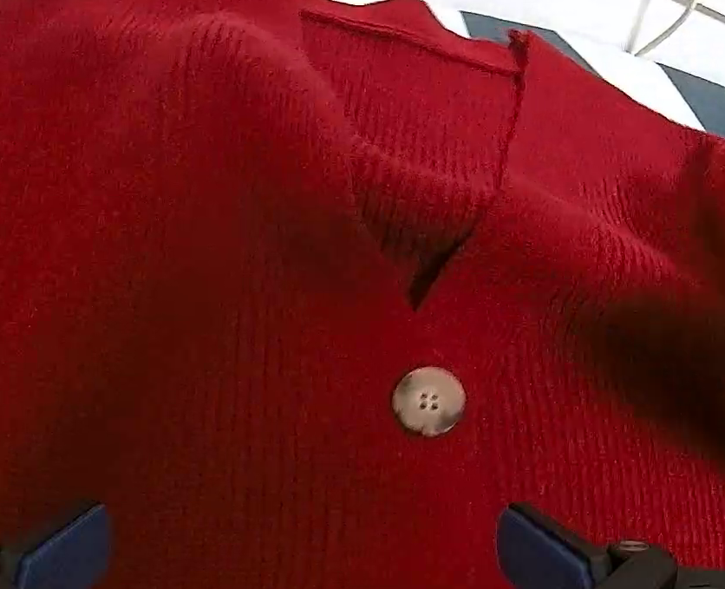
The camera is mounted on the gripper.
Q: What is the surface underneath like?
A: It has wide white and dark grey stripes.
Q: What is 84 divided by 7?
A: It's 12.
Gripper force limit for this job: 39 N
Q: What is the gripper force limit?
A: The gripper force limit is 39 N.
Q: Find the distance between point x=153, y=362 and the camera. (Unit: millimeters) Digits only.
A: 188
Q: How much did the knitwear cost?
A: The photo can't tell me its price.
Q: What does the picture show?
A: A red ribbed knit garment with a V-shaped neckline is laid out in front of a gripper with dark blue fingertips.
